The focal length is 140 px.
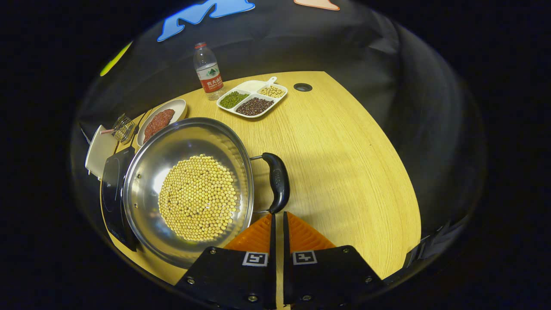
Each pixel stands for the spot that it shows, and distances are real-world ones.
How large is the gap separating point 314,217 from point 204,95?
512mm

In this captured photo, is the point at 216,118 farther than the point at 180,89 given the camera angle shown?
No

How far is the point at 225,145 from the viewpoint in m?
0.192

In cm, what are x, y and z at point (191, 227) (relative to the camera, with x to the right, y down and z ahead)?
(-13.5, 12.5, 16.2)

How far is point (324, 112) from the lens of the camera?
291 mm

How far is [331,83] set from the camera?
1.221 ft

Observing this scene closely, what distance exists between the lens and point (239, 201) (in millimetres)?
190

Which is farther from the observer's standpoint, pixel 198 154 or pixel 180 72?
pixel 180 72

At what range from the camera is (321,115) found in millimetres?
285

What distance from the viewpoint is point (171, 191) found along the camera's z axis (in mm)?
195

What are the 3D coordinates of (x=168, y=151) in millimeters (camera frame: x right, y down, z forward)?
(-212, -15, 210)

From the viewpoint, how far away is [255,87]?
347 millimetres

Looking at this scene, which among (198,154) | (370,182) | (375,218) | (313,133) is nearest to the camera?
(375,218)

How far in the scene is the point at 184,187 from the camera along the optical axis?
201 millimetres

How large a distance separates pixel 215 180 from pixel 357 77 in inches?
26.14

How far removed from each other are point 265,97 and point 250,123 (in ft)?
0.309

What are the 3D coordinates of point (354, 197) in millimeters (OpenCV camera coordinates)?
(123, 70, 183)

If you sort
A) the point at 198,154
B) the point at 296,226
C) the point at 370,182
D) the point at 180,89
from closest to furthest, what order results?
the point at 296,226 → the point at 370,182 → the point at 198,154 → the point at 180,89

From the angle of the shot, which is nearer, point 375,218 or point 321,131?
point 375,218

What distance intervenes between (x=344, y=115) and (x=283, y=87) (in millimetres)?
181

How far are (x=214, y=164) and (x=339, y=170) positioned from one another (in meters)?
0.212

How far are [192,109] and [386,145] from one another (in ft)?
1.763

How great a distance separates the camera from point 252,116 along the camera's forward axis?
0.898ft
